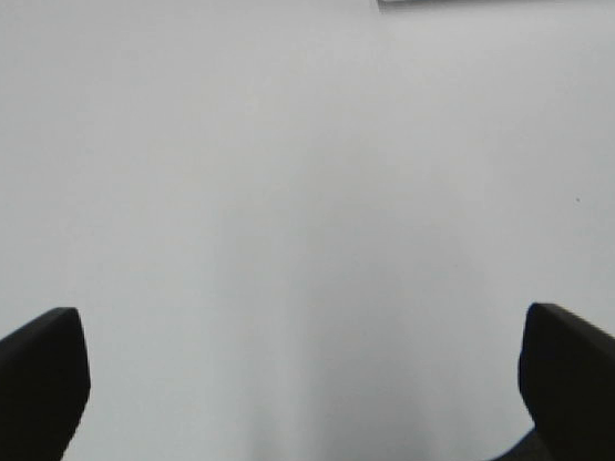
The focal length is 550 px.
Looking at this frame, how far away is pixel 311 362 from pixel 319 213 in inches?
3.95

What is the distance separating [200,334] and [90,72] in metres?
0.24

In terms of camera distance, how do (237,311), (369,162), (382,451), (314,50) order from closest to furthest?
(382,451) → (237,311) → (369,162) → (314,50)

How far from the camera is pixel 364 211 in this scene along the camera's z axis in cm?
37.2

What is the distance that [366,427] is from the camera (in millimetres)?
311

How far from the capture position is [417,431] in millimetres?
309

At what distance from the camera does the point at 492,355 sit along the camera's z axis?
32.6cm

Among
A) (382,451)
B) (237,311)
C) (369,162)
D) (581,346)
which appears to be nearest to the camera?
(581,346)

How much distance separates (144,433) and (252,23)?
0.32 m

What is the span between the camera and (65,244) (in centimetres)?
36.9

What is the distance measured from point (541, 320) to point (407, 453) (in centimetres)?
21.6

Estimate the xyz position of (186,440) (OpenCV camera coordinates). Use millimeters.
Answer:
(-67, 116, 311)

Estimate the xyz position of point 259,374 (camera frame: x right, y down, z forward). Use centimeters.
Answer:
(-2.8, 8.4, 32.6)

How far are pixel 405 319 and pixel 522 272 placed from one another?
81mm

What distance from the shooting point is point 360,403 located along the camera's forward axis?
317mm

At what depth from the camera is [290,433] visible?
1.019ft

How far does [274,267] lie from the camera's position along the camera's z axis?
1.168 ft

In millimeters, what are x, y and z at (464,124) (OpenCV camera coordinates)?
(115, -78, 399)

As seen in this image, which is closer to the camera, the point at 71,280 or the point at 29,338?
the point at 29,338

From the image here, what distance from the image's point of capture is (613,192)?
1.205ft

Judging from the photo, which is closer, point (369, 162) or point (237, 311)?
point (237, 311)

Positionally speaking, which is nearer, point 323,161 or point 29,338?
point 29,338

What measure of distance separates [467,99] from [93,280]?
0.963 feet
